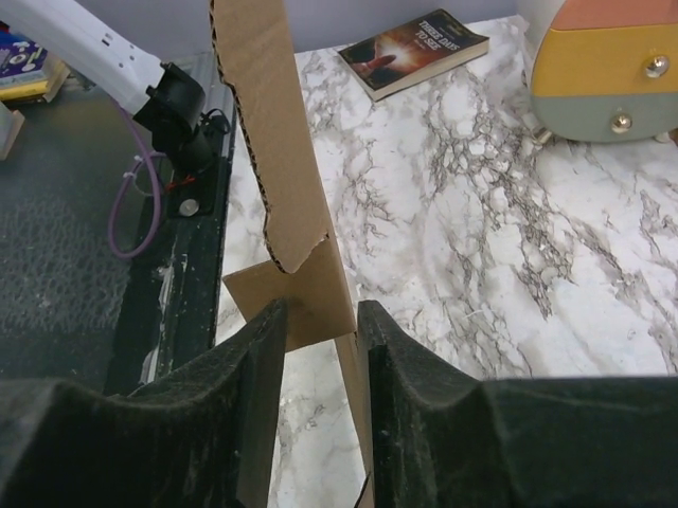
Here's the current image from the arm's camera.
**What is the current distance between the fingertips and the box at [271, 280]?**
roughly 0.020 metres

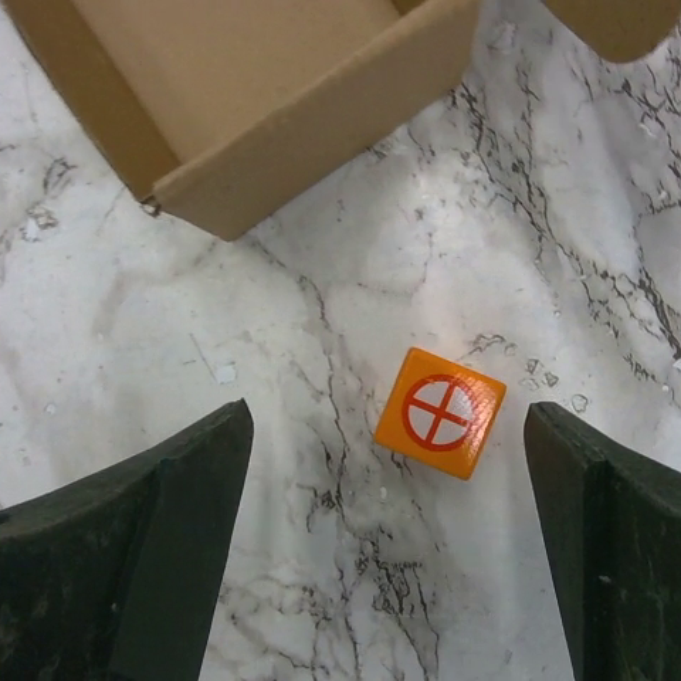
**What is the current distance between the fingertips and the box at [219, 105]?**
roughly 0.114 metres

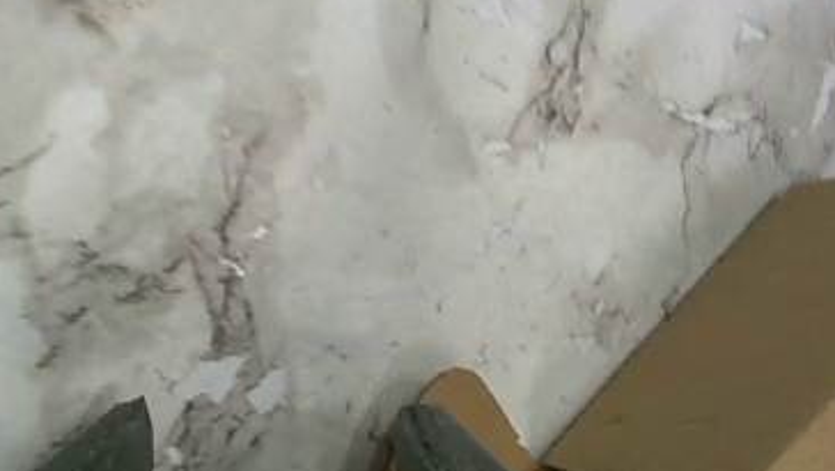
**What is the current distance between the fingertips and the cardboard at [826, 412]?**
roughly 0.088 metres

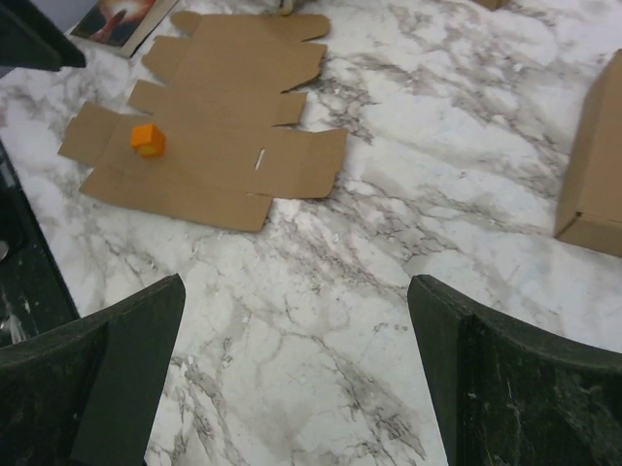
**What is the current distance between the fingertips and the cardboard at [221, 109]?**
roughly 0.408 metres

